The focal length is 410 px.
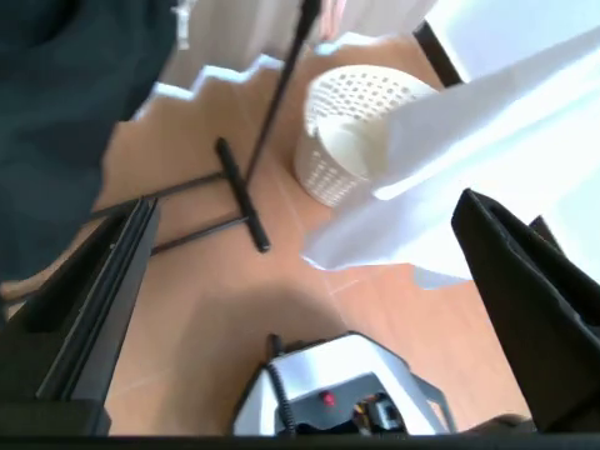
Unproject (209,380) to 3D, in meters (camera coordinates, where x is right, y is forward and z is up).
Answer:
(-0.258, 1.142, -0.439)

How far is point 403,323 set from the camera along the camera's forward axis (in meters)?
1.35

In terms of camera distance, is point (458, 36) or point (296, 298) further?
point (458, 36)

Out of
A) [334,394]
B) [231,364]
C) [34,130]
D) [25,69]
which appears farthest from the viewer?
[231,364]

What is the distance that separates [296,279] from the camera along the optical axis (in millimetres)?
1302

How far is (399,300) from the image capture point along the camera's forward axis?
1.38 metres

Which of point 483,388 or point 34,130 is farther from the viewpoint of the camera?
point 483,388

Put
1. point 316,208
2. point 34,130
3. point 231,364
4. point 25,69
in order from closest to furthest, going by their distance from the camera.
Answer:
point 25,69 < point 34,130 < point 231,364 < point 316,208

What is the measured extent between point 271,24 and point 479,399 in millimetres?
1372

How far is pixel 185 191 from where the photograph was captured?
1280 mm

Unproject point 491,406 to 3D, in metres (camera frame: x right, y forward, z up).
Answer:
(0.612, 1.348, -0.584)

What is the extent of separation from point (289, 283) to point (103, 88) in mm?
977

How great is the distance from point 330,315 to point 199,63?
0.90m

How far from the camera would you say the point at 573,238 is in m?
1.46

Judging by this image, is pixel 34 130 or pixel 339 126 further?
pixel 339 126

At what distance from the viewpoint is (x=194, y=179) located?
1.30 metres

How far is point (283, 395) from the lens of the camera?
36.71 inches

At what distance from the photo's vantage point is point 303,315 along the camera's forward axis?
127.2cm

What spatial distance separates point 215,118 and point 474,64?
3.201 ft

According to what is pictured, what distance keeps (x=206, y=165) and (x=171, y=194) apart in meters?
0.15

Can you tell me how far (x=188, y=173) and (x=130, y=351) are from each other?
0.56m

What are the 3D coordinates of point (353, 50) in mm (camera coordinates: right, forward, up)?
(204, 1621, 686)

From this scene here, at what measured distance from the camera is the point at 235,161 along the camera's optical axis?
1.33m
